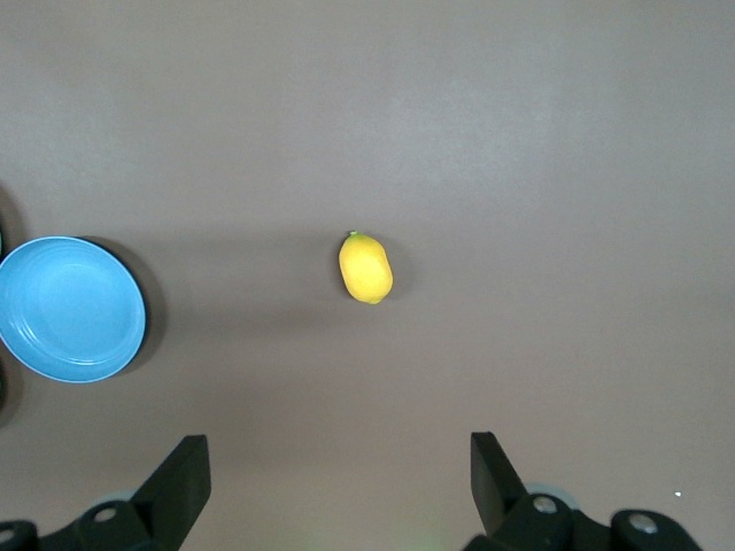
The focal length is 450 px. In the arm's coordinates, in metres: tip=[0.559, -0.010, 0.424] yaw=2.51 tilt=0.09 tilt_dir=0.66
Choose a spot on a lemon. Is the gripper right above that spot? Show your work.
Lemon: pixel (363, 258)
Going straight down, the gripper lands at: (365, 266)
Offset right in the picture ≈ -0.002 m
Offset up in the picture ≈ 0.008 m
Picture right, in the arm's axes = (cos(yaw), sin(yaw)) = (cos(2.51), sin(2.51)) = (-0.807, 0.590)
Picture up, in the arm's axes = (-sin(yaw), cos(yaw)) = (-0.590, -0.807)
Move = offset right × picture right + offset up × picture up = -0.002 × (-0.807, 0.590) + 0.008 × (-0.590, -0.807) = (-0.003, -0.008) m
New position = tip + move = (0.559, -0.010) + (-0.003, -0.008) = (0.556, -0.018) m
Distance to move = √((-0.003)² + (-0.008)²) = 0.009 m
Lined up (within 0.02 m)? 0.009 < 0.02, so yes
